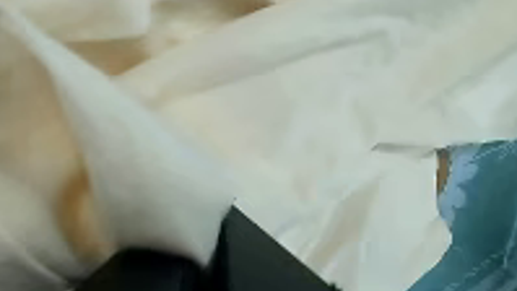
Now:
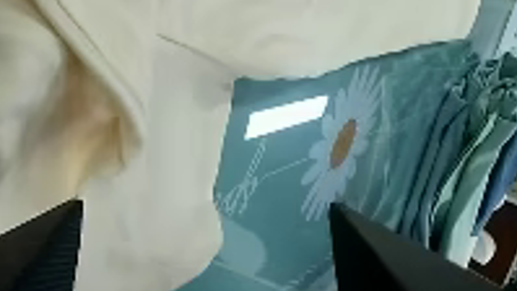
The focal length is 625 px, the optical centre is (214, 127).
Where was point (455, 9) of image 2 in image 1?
out of view
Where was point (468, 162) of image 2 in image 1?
out of view
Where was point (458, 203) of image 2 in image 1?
out of view
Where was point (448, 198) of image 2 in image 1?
out of view
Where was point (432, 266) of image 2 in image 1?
on the gripper
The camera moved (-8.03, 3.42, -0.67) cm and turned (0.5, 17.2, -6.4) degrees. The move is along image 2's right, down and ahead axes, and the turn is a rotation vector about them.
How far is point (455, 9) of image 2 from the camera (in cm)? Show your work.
In image 1: out of view, so can't triangulate
Estimated depth ≈ 54.5 cm
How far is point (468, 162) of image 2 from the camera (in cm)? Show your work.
In image 1: out of view, so can't triangulate
Estimated depth ≈ 76.2 cm
